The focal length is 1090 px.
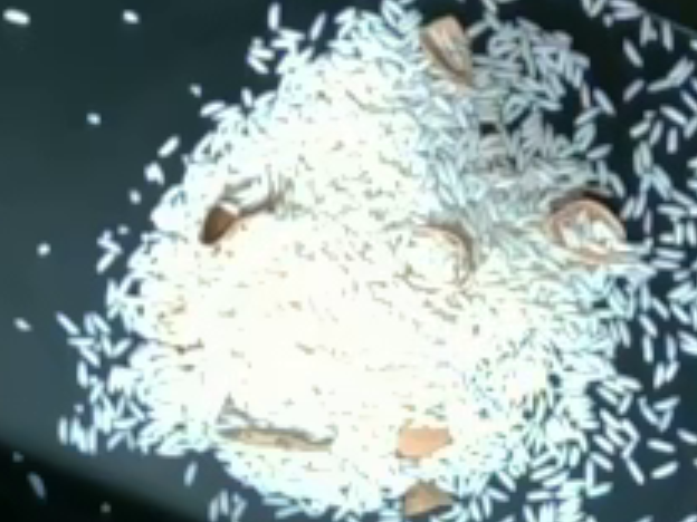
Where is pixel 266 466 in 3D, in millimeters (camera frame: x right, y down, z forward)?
(-20, 50, 264)

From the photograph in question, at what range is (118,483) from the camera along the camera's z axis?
0.27 metres

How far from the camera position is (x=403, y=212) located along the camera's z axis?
26.0 cm

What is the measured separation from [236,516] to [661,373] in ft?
0.36

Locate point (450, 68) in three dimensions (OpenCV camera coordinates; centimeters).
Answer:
(2.5, -4.6, 26.2)

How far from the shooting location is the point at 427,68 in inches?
10.34

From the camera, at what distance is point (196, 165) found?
26.5cm

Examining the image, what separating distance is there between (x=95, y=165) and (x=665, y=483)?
15.8cm

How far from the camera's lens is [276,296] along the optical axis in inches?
10.27

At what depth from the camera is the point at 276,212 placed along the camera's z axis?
0.854 ft

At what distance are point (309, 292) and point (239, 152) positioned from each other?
0.04m

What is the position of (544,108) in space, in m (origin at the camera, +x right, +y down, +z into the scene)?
(0.047, -0.036, 0.261)

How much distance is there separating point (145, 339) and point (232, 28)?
0.254 feet

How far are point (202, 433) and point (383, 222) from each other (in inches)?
2.64

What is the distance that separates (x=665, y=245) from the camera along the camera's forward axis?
0.26 meters

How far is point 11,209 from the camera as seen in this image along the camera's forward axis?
0.27 metres

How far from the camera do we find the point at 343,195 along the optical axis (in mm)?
261

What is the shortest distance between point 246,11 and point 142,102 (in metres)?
0.03
